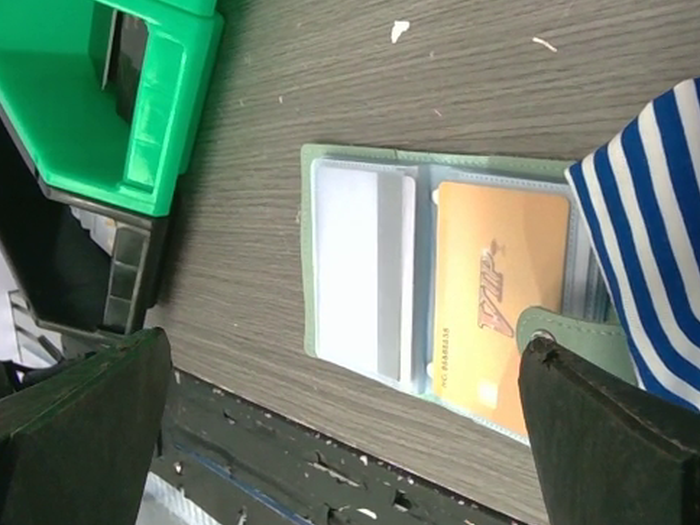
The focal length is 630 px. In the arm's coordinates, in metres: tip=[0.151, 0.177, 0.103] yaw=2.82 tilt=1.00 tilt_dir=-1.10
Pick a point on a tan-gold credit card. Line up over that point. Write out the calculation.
Tan-gold credit card: pixel (499, 252)
Spot straight below the gripper: (537, 287)
Offset right in the picture ≈ -0.015 m
Offset up in the picture ≈ 0.010 m
Picture right, in the arm's axes = (cos(yaw), sin(yaw)) = (cos(2.82), sin(2.82)) = (-0.949, 0.316)
Picture up, in the arm's axes = (-sin(yaw), cos(yaw)) = (-0.316, -0.949)
Move = offset right × picture right + offset up × picture up = -0.015 × (-0.949, 0.316) + 0.010 × (-0.316, -0.949) = (0.011, -0.014) m
Target = tip + move = (0.151, 0.177) + (0.011, -0.014) = (0.162, 0.163) m
Distance to move = √(0.011² + (-0.014)²) = 0.018 m
Already lined up (within 0.02 m)? 0.018 < 0.02, so yes
